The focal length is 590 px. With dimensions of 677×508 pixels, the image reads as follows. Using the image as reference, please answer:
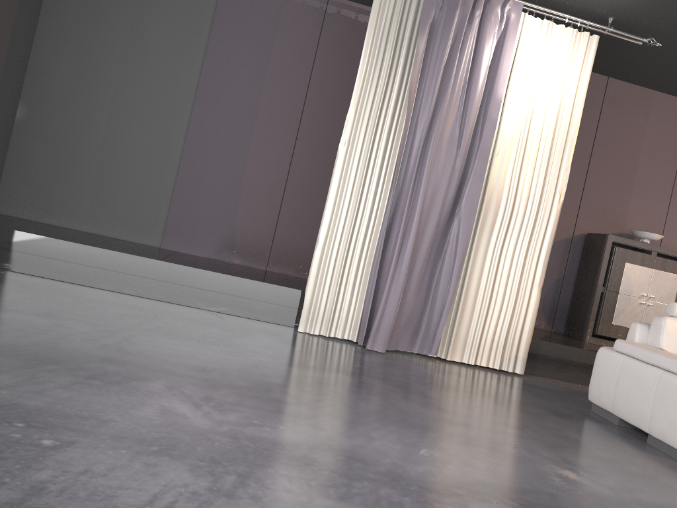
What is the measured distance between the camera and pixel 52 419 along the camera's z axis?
6.35 ft

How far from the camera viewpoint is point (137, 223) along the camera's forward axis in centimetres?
540

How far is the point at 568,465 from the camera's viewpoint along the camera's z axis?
2.70 meters

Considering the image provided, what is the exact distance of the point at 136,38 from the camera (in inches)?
211

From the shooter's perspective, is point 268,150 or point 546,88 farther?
point 268,150

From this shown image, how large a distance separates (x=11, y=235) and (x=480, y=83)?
12.0ft

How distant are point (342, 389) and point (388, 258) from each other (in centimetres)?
150

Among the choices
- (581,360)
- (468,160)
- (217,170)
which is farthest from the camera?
(217,170)

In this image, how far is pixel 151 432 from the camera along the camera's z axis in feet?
6.60

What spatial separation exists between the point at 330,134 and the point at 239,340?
2567mm

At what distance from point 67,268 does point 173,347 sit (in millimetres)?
1643

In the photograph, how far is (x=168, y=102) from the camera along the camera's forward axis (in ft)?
17.8

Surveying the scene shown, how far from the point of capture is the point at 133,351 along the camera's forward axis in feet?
9.62

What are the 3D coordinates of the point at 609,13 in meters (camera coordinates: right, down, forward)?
(2.17, -1.69, 4.69)

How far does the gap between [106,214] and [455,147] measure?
3.18 meters

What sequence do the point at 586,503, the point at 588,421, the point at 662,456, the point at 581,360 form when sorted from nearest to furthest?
the point at 586,503, the point at 662,456, the point at 588,421, the point at 581,360

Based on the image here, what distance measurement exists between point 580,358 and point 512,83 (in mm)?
2391

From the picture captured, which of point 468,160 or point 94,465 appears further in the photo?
point 468,160

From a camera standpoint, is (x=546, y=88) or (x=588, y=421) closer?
(x=588, y=421)

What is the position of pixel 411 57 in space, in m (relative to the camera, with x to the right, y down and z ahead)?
(0.57, -1.31, 4.56)

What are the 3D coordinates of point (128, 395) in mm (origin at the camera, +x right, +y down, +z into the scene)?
(-827, 673, 2307)

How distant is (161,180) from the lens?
5423mm

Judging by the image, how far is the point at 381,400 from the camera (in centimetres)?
308
